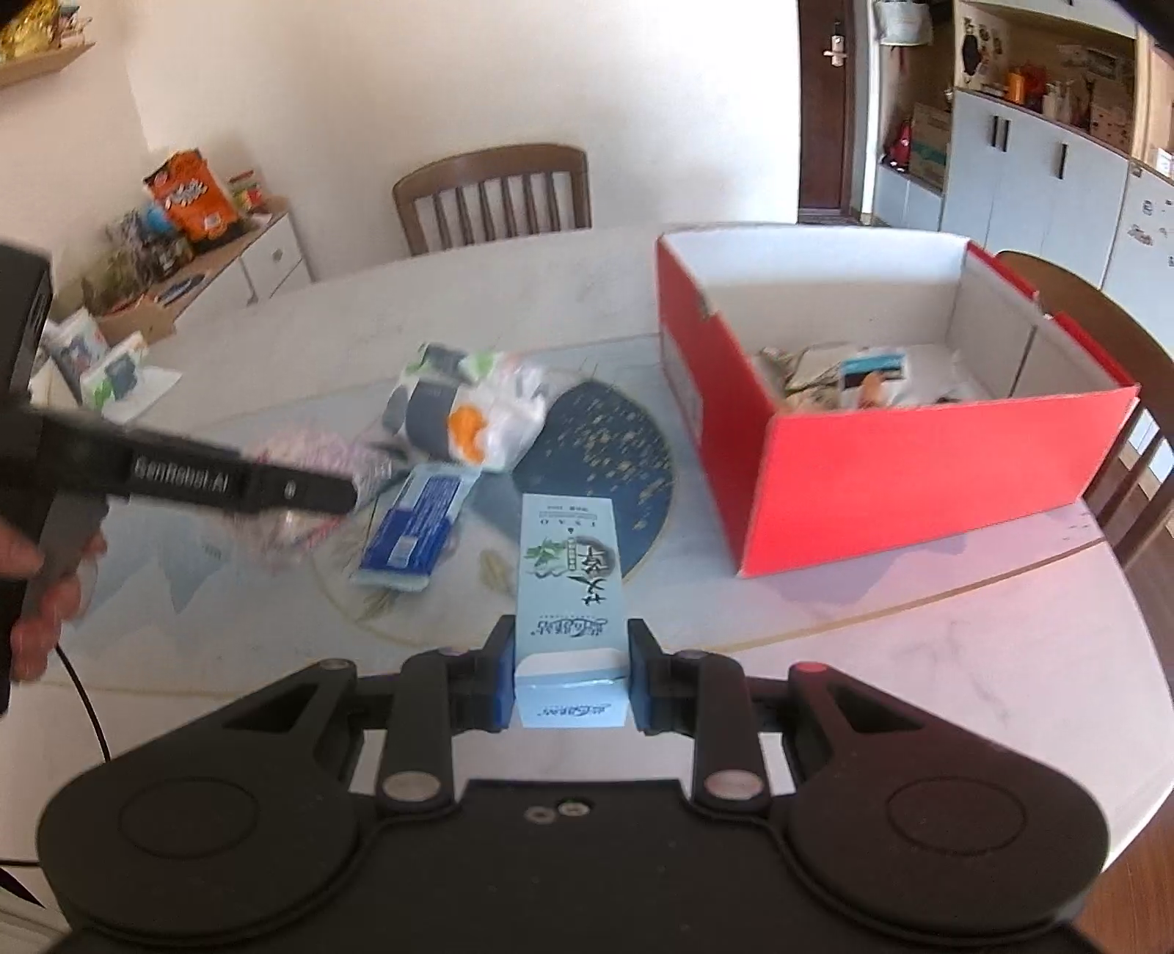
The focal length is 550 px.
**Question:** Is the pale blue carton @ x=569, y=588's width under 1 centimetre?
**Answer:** No.

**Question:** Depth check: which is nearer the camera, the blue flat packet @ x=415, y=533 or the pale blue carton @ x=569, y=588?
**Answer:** The pale blue carton.

